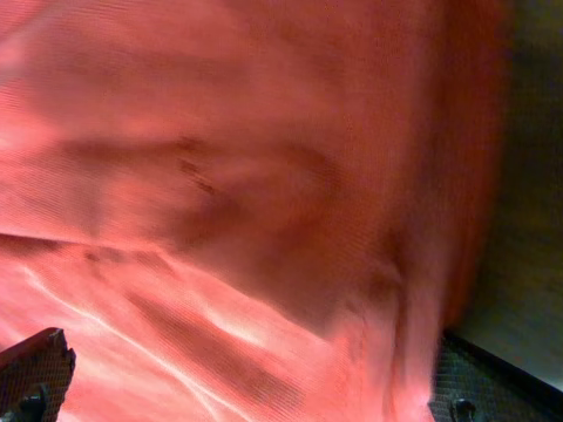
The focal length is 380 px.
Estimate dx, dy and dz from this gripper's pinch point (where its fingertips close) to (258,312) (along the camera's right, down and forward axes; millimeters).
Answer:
(2, -5, 18)

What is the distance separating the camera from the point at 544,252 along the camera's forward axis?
0.088 m

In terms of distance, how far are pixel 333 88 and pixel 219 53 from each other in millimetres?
33

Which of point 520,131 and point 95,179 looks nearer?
point 520,131

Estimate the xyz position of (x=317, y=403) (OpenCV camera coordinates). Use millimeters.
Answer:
(11, 59, 117)

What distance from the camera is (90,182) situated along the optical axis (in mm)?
128

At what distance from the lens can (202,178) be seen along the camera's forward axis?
0.370 ft

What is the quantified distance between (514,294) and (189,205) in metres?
0.088

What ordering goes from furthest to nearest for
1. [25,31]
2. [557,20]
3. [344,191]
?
[25,31], [344,191], [557,20]

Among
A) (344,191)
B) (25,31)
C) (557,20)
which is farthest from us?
(25,31)

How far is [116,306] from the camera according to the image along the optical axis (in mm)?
134

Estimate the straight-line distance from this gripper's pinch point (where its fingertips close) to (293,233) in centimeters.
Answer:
3.3

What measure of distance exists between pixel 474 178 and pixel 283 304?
5.8cm

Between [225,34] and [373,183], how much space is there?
0.179 feet

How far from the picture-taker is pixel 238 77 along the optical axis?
101mm

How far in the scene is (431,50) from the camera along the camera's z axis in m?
0.084

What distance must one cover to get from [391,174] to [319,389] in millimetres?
68

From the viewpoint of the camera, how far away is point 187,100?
0.357ft

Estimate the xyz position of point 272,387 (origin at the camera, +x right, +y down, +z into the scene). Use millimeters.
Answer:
(-3, 56, 121)

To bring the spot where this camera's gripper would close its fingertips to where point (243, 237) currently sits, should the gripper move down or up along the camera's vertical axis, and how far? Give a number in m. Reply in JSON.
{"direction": "up", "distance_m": 0.027}

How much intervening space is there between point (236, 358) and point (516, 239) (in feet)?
0.282

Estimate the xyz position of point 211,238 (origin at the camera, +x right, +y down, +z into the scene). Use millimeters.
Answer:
(-21, 8, 115)

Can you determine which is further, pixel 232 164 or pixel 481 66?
pixel 232 164

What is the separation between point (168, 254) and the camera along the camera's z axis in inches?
4.74

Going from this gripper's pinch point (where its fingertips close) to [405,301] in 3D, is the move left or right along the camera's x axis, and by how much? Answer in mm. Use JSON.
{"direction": "right", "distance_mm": 40}

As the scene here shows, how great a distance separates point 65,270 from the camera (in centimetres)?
14.1

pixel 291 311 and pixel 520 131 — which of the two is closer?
pixel 520 131
